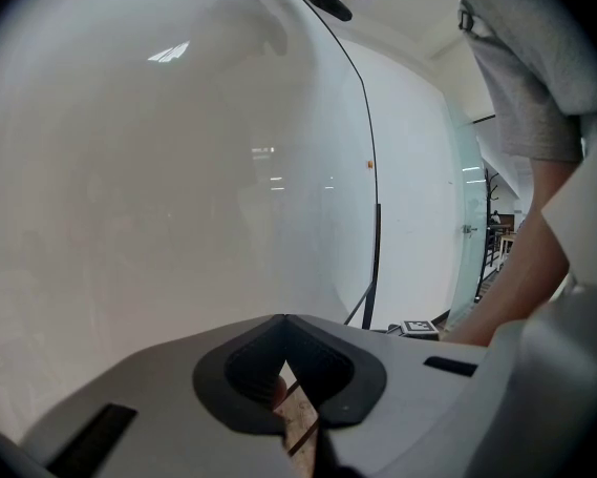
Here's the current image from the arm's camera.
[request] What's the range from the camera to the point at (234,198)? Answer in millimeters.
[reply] Close to 123 millimeters.
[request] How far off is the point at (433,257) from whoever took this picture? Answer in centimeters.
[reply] Maybe 107.3 centimeters.
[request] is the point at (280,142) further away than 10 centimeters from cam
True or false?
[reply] true
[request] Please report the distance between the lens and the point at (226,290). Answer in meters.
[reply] That's 0.123 meters.
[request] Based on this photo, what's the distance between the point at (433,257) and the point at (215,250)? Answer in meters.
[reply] Looks like 1.515 meters.
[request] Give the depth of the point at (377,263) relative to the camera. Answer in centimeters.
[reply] Close to 63.7 centimeters.
